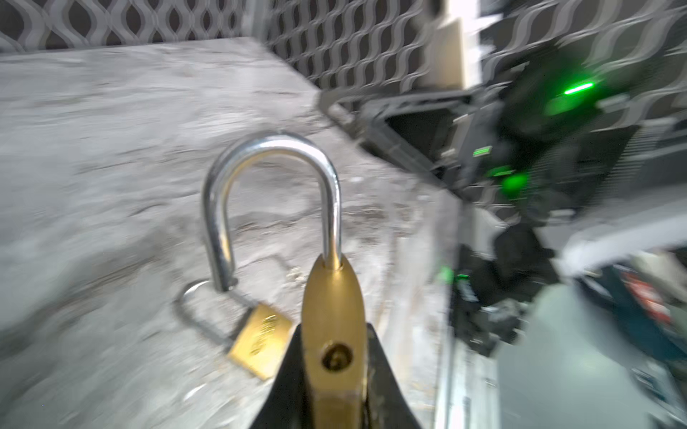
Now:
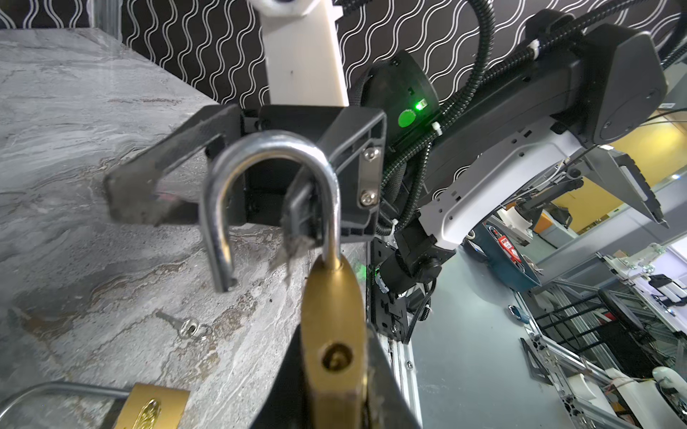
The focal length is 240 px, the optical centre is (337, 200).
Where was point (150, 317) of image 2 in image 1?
[271, 257]
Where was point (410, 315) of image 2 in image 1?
[493, 333]
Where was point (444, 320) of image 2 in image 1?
[540, 358]
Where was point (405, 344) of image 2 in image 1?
[486, 359]
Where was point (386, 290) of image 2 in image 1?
[472, 298]
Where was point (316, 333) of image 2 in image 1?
on the gripper
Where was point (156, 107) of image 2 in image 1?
[284, 98]
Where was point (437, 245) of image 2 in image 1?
[551, 261]
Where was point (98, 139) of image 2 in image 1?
[246, 120]
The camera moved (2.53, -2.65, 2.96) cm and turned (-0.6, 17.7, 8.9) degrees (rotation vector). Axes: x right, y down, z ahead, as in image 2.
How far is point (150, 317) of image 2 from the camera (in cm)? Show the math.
Same point in image 1: (271, 257)
Lens distortion: small, but non-square pixels can throw off triangulation
Depth ≈ 24.8 cm
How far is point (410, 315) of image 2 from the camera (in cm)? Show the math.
Same point in image 1: (493, 333)
Lens distortion: small, but non-square pixels can throw off triangulation
Depth ≈ 44.7 cm
